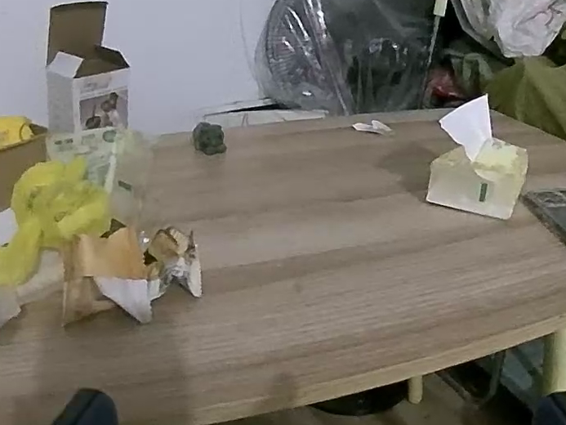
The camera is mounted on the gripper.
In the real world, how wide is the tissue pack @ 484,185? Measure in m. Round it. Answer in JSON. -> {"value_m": 0.10}
